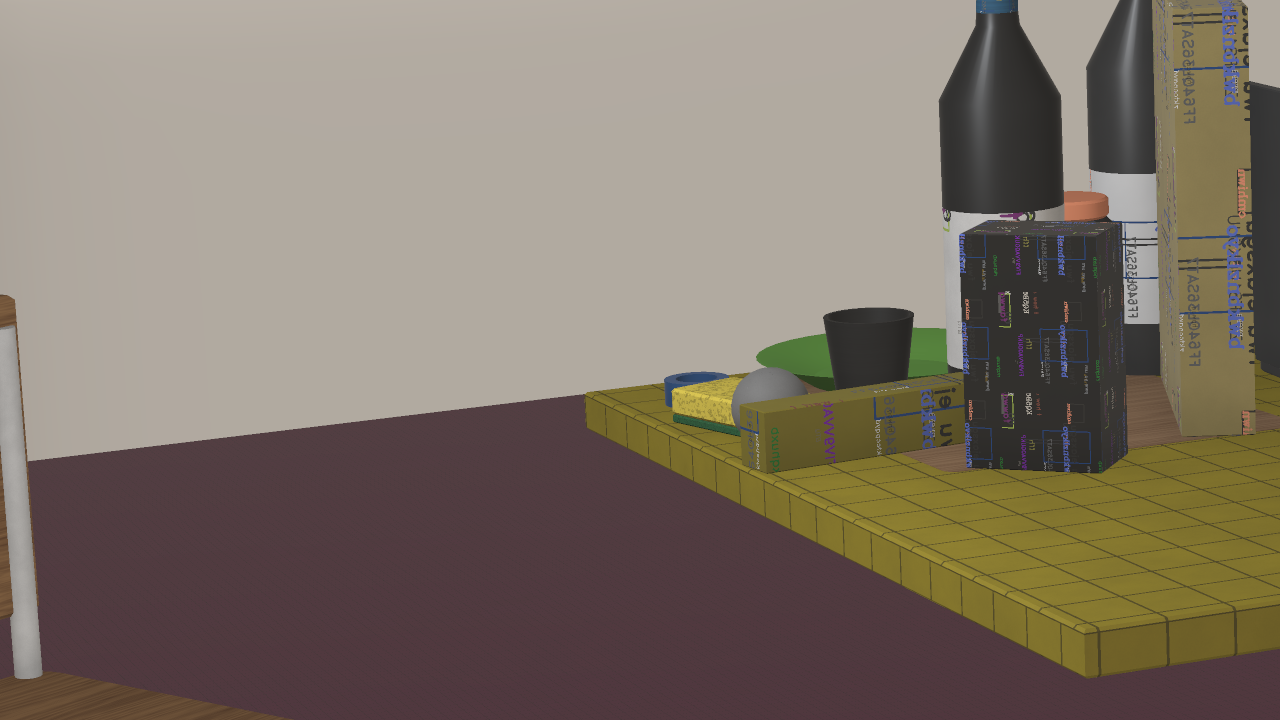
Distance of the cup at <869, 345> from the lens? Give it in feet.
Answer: Around 9.2 feet
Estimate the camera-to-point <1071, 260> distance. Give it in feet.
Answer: Around 8.6 feet
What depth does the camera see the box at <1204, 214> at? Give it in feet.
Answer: Around 8.9 feet
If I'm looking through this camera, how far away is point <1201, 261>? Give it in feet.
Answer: Around 8.9 feet
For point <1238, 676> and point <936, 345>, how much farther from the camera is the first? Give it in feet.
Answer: Around 7.7 feet
